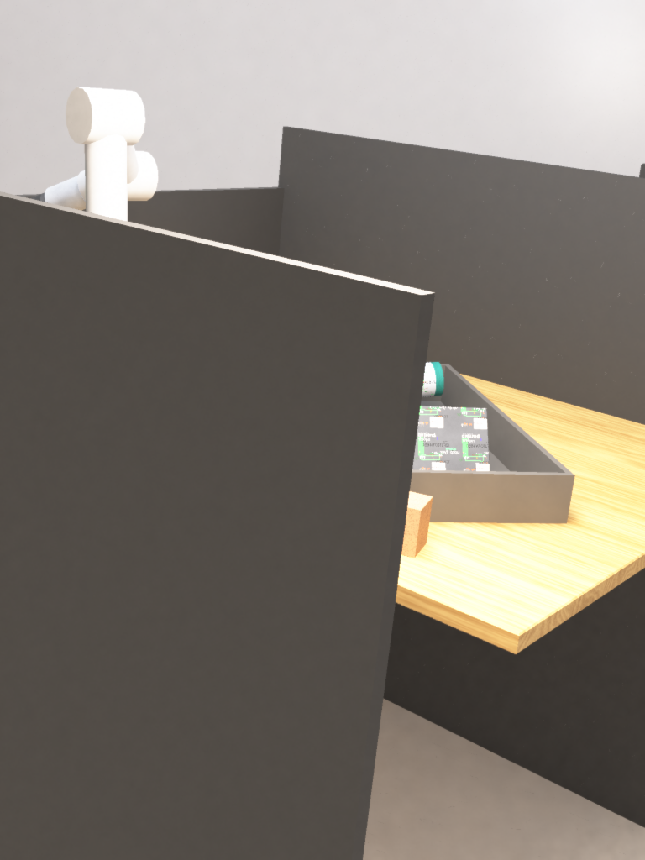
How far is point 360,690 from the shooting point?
105.6 centimetres

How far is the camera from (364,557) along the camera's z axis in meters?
1.02

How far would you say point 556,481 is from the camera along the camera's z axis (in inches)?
63.77

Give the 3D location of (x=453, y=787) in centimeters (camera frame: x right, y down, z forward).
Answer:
(28.1, 76.5, 242.3)

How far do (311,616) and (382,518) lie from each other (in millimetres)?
140

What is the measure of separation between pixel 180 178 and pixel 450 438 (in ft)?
12.79

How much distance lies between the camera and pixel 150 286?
1.13 metres

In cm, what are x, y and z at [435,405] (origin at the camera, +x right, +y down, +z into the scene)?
(21.6, -4.7, 216.0)

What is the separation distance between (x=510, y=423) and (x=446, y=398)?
1.073 ft

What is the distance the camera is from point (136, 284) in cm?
114.7

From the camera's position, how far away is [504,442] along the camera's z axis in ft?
6.11

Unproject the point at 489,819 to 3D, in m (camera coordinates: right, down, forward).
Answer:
(0.343, 0.802, 2.330)

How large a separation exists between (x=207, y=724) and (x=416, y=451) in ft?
2.04

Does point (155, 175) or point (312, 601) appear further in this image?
point (155, 175)

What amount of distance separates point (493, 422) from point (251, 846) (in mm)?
924

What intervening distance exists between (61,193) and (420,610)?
99.9cm

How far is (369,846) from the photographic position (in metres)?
2.21

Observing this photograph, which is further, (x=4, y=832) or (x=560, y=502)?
(x=560, y=502)

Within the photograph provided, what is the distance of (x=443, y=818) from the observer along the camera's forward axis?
2.32m

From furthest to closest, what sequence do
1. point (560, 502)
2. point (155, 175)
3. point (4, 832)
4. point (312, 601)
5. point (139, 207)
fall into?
point (139, 207) → point (155, 175) → point (560, 502) → point (4, 832) → point (312, 601)

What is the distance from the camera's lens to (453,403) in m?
2.11

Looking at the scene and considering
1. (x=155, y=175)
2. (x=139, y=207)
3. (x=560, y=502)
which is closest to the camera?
(x=560, y=502)

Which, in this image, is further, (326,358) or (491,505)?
(491,505)
